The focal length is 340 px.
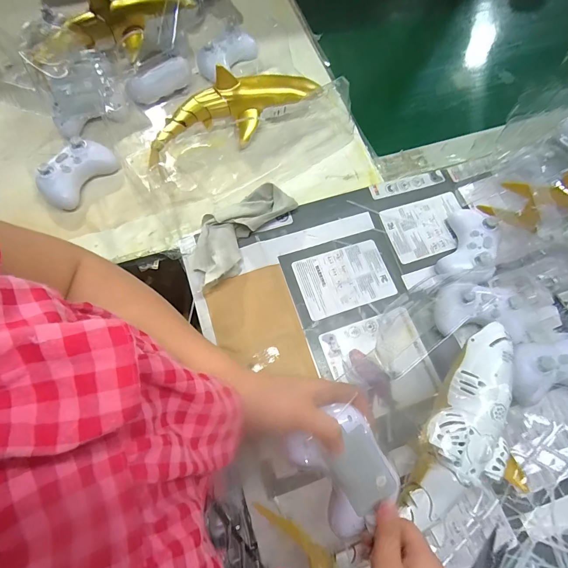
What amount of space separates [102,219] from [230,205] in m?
0.193

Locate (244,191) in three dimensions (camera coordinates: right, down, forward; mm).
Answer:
(-58, -135, 499)

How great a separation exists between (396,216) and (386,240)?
4.6 cm

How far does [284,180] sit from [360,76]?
0.547m

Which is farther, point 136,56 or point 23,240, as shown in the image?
point 136,56

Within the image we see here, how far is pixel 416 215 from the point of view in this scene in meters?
0.528

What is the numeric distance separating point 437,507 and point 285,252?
33.8cm

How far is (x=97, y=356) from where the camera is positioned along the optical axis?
0.431 ft

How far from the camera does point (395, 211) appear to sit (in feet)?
1.725

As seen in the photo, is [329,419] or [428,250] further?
[428,250]

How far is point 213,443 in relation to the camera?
9.38 inches

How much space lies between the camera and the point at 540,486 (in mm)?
396

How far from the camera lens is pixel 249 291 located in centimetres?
47.5

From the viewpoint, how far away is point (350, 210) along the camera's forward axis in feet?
1.703

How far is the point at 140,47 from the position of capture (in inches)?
20.78

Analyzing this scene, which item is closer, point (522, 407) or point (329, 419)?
point (329, 419)

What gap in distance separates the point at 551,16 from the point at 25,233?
44.90 inches

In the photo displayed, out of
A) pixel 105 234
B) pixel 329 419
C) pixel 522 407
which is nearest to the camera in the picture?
pixel 329 419

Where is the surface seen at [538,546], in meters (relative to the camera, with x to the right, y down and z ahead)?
(0.281, 0.290, 0.379)

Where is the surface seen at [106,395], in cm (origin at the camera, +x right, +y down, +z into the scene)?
(-6.7, 4.2, 12.9)

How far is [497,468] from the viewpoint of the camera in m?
0.319

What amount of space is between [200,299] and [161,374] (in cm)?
27.8

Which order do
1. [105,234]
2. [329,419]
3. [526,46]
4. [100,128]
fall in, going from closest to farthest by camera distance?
1. [329,419]
2. [105,234]
3. [100,128]
4. [526,46]
